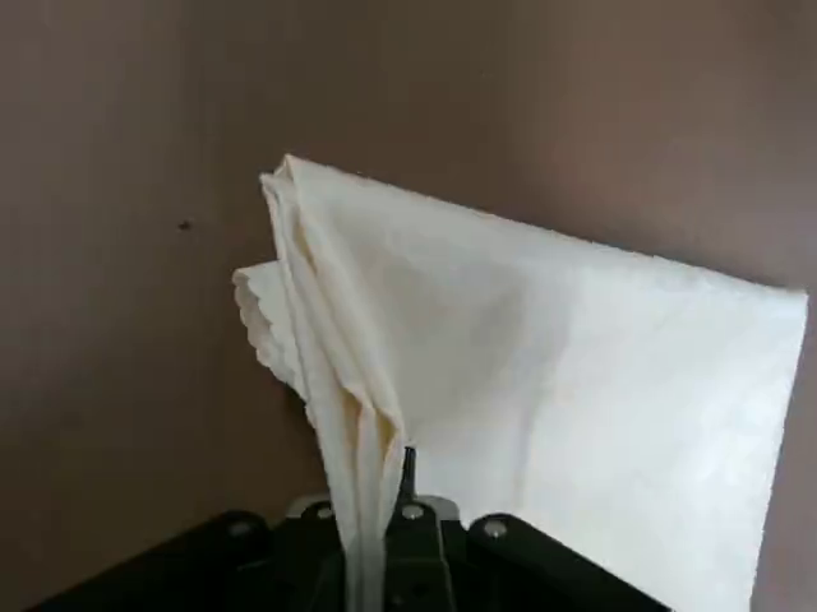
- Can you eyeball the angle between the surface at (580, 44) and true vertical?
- ~90 deg
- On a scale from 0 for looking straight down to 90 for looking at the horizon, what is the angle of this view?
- ~24 deg
